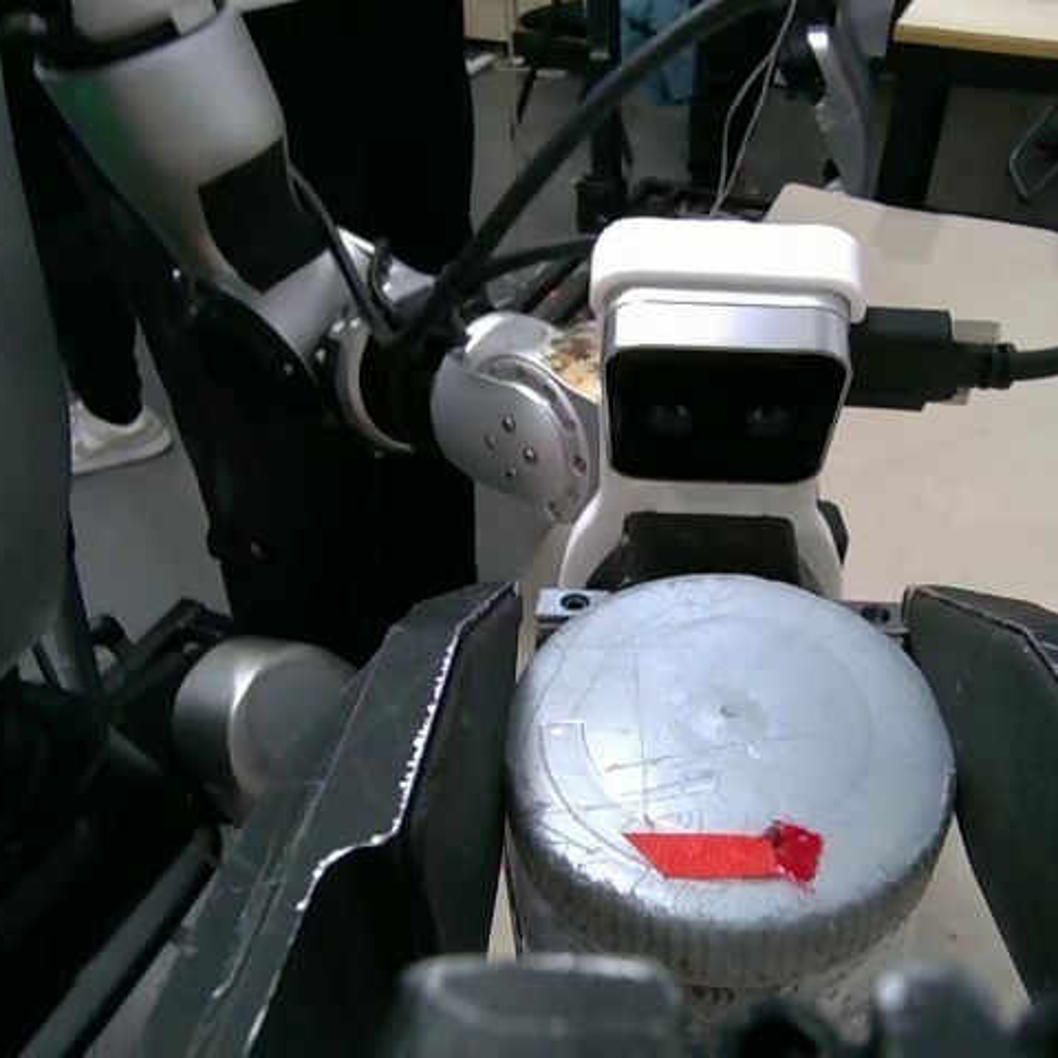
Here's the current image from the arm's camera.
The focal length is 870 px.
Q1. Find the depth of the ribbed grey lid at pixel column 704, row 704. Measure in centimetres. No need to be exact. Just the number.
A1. 9

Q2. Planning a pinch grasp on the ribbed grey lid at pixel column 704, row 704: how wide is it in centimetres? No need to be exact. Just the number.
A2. 4

